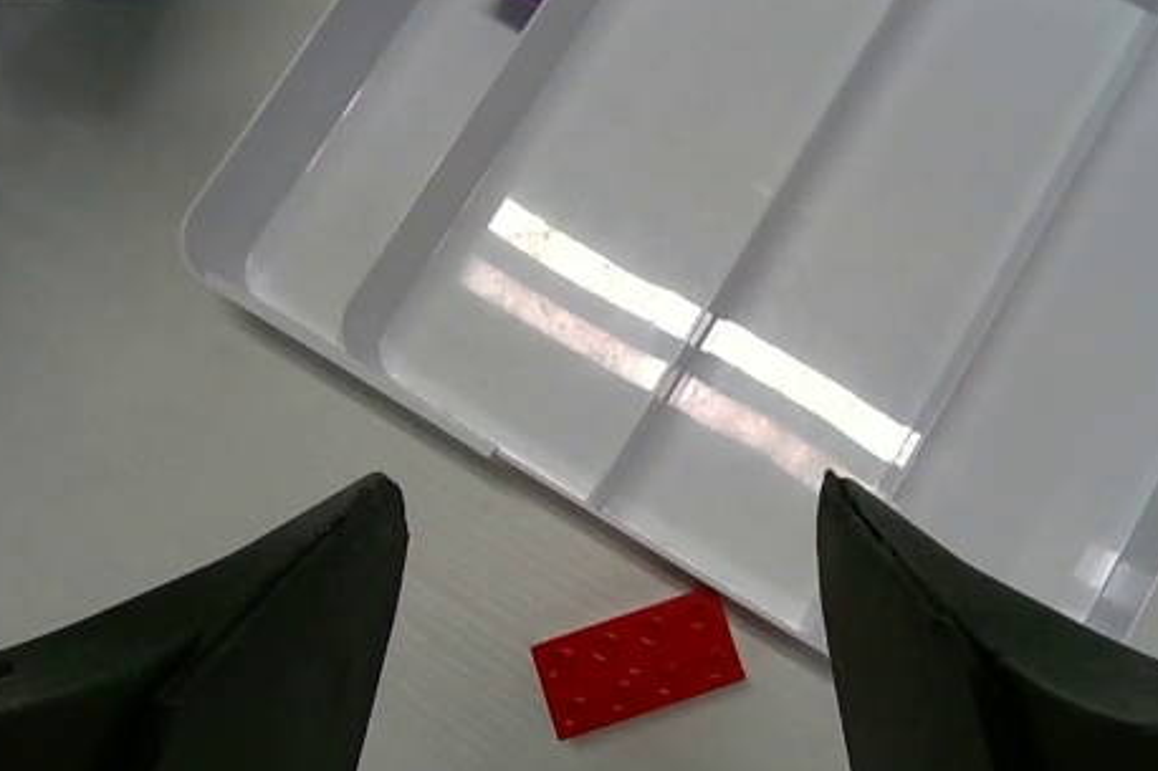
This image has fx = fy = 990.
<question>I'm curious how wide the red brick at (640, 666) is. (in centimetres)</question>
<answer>3.2 cm</answer>
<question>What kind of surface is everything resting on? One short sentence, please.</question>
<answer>Everything is resting on a plain, light grey or off-white surface.</answer>
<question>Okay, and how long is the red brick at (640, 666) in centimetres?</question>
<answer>6.4 cm</answer>
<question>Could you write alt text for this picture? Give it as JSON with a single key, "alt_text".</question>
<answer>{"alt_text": "Two dark gripper fingers above a pale surface, with a red studded toy brick lying beside a white plastic tray with compartments."}</answer>
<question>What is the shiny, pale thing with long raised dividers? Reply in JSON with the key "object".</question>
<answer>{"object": "divided plastic tray"}</answer>
